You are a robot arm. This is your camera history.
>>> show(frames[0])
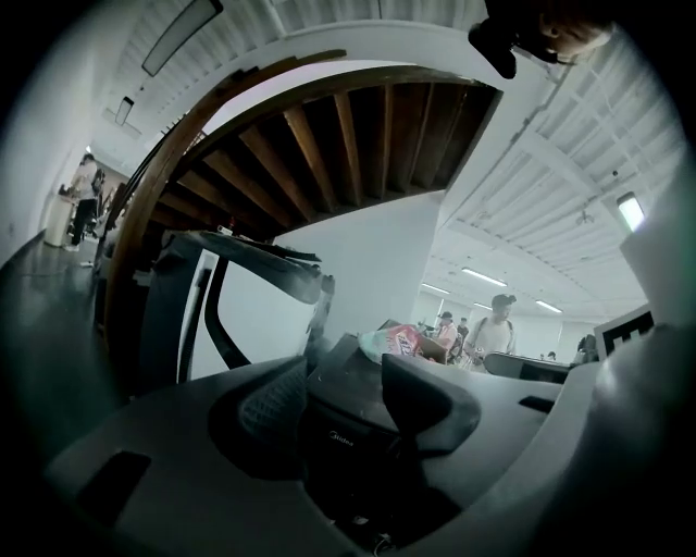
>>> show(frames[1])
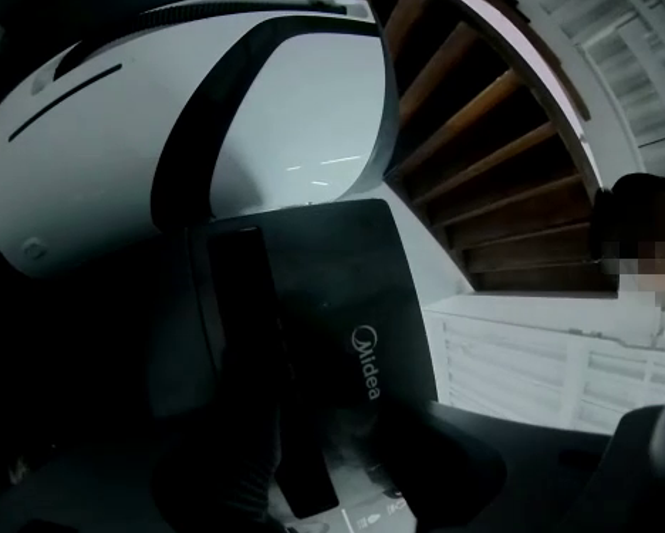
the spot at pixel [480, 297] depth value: 182 cm
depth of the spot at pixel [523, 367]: 162 cm
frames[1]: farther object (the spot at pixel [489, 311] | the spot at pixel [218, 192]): the spot at pixel [489, 311]
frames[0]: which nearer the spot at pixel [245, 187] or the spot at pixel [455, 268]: the spot at pixel [245, 187]
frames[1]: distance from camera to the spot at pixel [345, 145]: 38 cm
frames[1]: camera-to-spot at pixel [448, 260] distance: 200 cm
